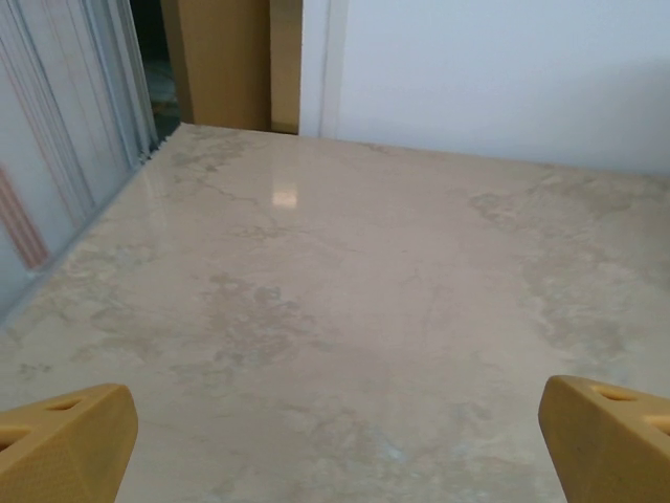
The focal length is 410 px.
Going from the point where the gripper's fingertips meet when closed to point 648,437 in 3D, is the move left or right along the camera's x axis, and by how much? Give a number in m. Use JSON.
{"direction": "right", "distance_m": 0.048}

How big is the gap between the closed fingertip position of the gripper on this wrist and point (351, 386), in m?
0.252

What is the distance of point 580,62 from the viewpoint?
0.581 metres

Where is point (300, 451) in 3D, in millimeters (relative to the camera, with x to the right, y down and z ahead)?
(-21, 145, 291)

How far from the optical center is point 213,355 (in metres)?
0.344

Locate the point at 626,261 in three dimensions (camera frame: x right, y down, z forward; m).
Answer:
(0.354, 0.015, 0.483)

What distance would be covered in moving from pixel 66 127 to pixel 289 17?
33.1cm

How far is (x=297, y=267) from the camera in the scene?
433mm

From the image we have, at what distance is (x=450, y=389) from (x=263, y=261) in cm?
22.3

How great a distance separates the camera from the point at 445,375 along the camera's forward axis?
0.347m

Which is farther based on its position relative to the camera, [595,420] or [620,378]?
[620,378]

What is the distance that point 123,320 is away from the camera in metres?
0.364

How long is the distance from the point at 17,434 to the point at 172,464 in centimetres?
24.2

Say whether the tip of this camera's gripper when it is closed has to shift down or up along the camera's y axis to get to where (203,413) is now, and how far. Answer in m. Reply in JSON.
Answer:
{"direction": "down", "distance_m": 0.090}

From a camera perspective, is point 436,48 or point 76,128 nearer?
point 76,128

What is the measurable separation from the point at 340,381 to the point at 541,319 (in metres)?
0.217

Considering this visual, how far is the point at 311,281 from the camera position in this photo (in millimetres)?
419

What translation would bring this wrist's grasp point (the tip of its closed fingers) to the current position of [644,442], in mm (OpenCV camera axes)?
(47, -5, -32)

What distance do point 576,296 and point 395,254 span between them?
0.647ft

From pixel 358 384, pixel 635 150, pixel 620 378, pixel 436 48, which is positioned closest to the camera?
pixel 358 384

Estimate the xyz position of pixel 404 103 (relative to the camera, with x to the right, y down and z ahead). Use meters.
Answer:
(0.118, -0.232, 0.648)

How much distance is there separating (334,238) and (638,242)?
0.390 metres

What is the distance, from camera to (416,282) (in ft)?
1.409

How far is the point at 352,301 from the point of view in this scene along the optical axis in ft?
1.323

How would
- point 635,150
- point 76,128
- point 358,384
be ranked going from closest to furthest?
point 358,384, point 76,128, point 635,150

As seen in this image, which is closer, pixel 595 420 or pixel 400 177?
pixel 595 420

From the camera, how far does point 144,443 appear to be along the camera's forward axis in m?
0.286
